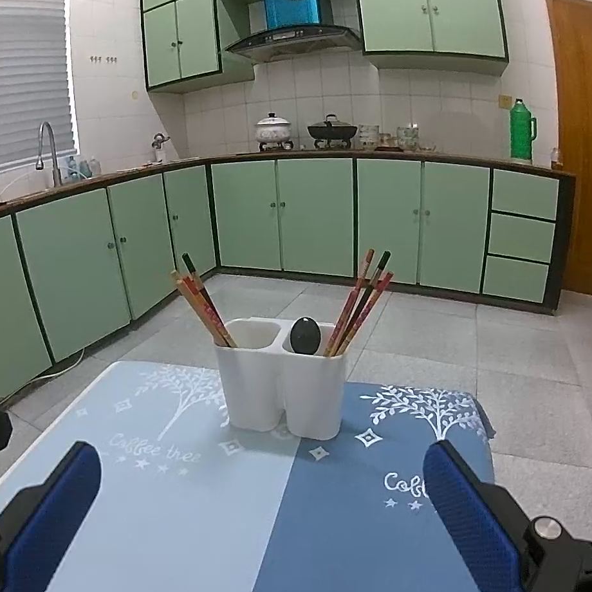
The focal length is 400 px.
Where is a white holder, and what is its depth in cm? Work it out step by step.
Pixel: (266, 381)
Opposite edges: (219, 371), (343, 384)
Size in the image = √((343 - 219)² + (384 - 371)²) = 125 px
Physical size ≈ 14.1 cm
Depth = focal length × physical size / size in the image = 400 × 14.1 / 125 = 45.1 cm
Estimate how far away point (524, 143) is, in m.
1.48
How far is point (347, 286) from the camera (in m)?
2.26
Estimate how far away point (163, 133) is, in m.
2.58
